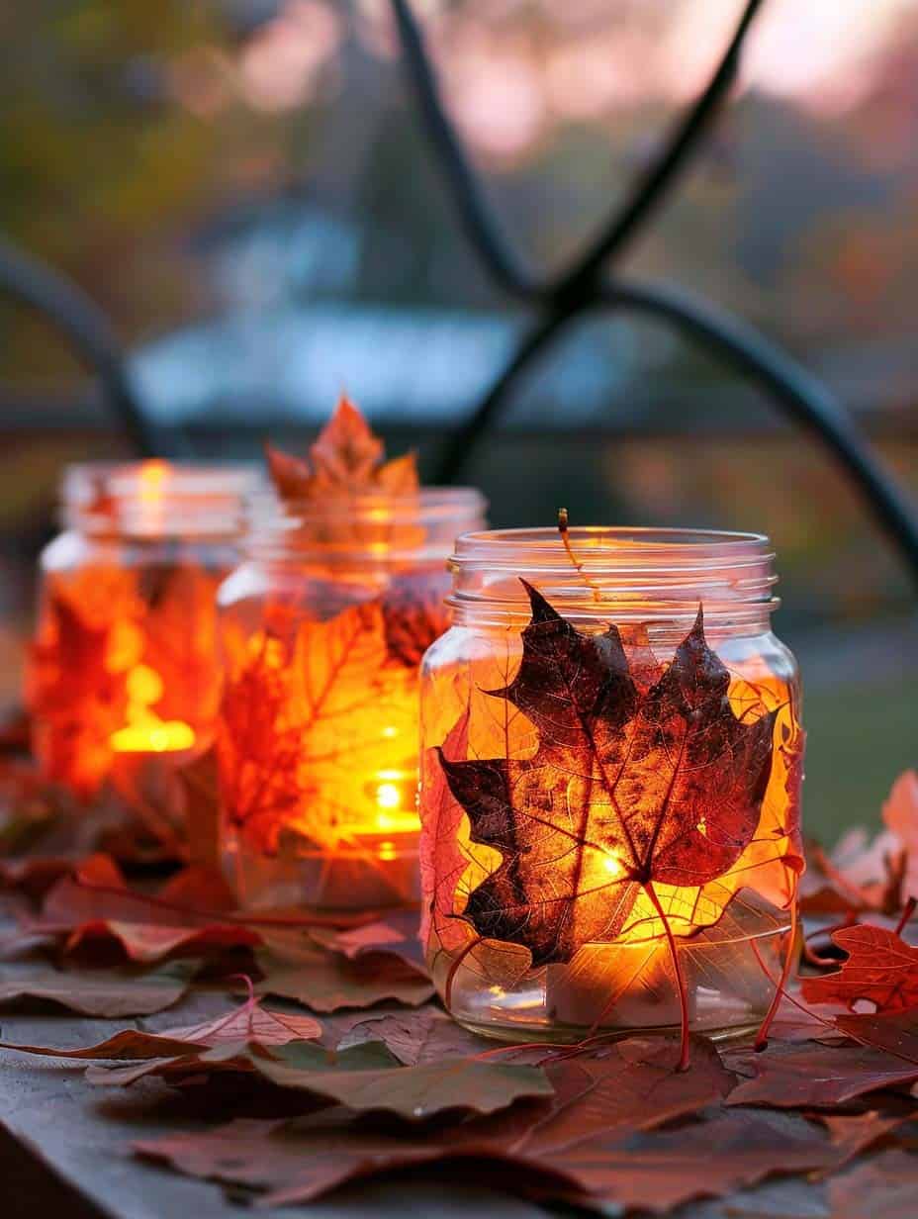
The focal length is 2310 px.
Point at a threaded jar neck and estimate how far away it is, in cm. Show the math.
Pixel: (614, 574)
Opposite edges: (451, 569), (776, 579)
Size in pixels = √((776 − 451)² + (579 − 569)²) = 325 px
Real size ≈ 8.3 cm
Depth = focal length × real size / size in pixels = 2310 × 8.3 / 325 = 59.0 cm
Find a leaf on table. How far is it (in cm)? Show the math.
Pixel: (335, 1156)
Opposite edges: (135, 1149), (573, 1181)
Size in pixels = √((573 − 135)² + (1181 − 1149)²) = 439 px
Real size ≈ 9.8 cm
Depth = focal length × real size / size in pixels = 2310 × 9.8 / 439 = 51.6 cm
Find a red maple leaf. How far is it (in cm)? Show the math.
Pixel: (608, 790)
Opposite edges: (517, 944), (700, 610)
Size in pixels = √((700 − 517)² + (944 − 610)²) = 381 px
Real size ≈ 9.1 cm
Depth = focal length × real size / size in pixels = 2310 × 9.1 / 381 = 55.2 cm
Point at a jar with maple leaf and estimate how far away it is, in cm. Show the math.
Pixel: (611, 783)
Opposite edges: (607, 1028), (614, 530)
Size in pixels = √((614 − 607)² + (1028 − 530)²) = 498 px
Real size ≈ 12.3 cm
Depth = focal length × real size / size in pixels = 2310 × 12.3 / 498 = 57.1 cm
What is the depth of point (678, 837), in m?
0.554
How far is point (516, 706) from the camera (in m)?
0.561
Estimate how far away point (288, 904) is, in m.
0.697
